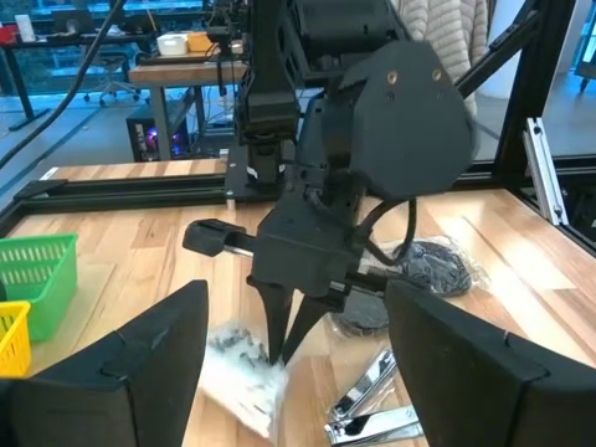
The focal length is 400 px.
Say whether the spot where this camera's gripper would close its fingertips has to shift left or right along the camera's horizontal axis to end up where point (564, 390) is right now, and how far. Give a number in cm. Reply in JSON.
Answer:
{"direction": "right", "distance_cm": 3.4}

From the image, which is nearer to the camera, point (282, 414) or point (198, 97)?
point (282, 414)

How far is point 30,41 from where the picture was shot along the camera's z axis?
3476 mm

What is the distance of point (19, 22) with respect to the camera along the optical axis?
344.8cm

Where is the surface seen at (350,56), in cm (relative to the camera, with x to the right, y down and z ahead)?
(3.3, -10.7, 26.0)

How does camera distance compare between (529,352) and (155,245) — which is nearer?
(529,352)

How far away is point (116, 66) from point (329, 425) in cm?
475.2

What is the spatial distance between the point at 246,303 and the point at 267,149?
0.807 ft

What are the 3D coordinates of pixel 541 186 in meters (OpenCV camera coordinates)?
(0.323, -0.049, 0.556)

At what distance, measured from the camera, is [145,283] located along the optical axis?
1.407 feet

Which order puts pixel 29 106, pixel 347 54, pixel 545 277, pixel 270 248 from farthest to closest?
pixel 29 106, pixel 545 277, pixel 347 54, pixel 270 248

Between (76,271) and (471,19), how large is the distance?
9.492 ft

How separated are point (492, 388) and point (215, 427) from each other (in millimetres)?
267

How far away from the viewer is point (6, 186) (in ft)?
8.63

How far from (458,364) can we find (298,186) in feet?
0.69

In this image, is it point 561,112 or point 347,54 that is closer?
point 347,54

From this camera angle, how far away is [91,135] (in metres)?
3.40

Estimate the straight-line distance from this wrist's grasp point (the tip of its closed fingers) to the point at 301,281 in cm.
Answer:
13.2

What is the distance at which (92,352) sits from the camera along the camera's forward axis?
6.2 cm

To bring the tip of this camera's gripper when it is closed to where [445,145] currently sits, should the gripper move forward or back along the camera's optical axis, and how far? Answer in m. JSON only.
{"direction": "forward", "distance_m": 0.101}

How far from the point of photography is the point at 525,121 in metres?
0.57

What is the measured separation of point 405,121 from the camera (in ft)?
0.67

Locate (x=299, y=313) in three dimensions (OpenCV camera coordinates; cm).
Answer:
(0.1, 6.7, 29.8)

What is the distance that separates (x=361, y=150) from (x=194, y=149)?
2.53 m

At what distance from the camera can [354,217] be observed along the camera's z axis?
0.27m

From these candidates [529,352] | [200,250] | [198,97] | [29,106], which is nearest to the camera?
[529,352]

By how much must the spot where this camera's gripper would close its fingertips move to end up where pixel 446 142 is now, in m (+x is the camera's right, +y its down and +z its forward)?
(0.074, -0.062, 0.101)
